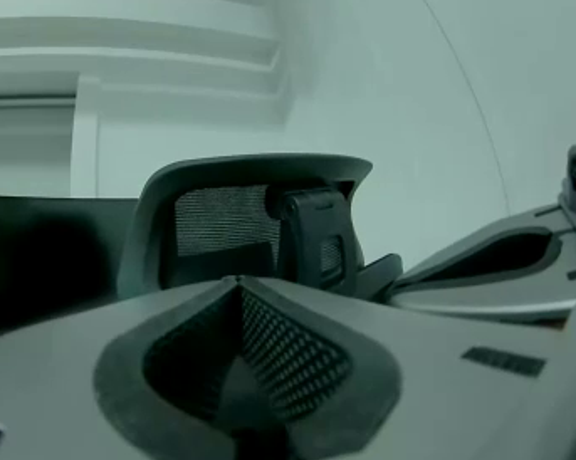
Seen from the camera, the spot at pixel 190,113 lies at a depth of 888 mm.
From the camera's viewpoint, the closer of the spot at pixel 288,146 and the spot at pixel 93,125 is the spot at pixel 93,125.
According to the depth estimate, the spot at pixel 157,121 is 813 mm from the camera.
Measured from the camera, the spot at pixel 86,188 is 682 mm away.
